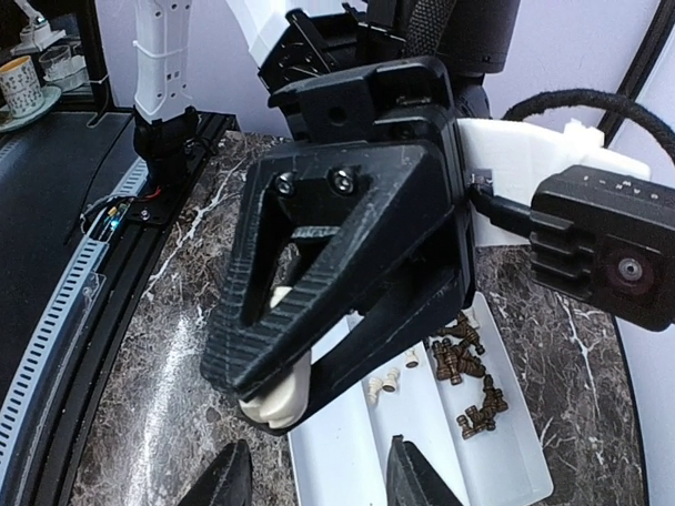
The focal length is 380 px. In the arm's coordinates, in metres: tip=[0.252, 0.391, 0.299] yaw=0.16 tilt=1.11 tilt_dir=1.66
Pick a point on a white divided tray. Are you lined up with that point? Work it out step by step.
White divided tray: pixel (495, 471)
Where the gripper would land if lowered straight down: (279, 502)
Gap right in the picture ≈ 0.233 m
Gap up in the picture ≈ 0.019 m
Picture right, in the arm's axes = (cos(yaw), sin(yaw)) = (cos(0.16), sin(0.16)) = (0.987, 0.159)
Picture up, in the arm's axes = (-sin(yaw), cos(yaw)) = (-0.159, 0.987)
Move = gap right × picture right + gap up × picture up = 0.233 × (0.987, 0.159) + 0.019 × (-0.159, 0.987) = (0.227, 0.056) m
Goal = tip + move = (0.252, 0.391) + (0.227, 0.056) = (0.479, 0.447) m
Length of the move = √(0.227² + 0.056²) = 0.234 m
Lined up (within 0.02 m)? 0.234 ≥ 0.02, so no
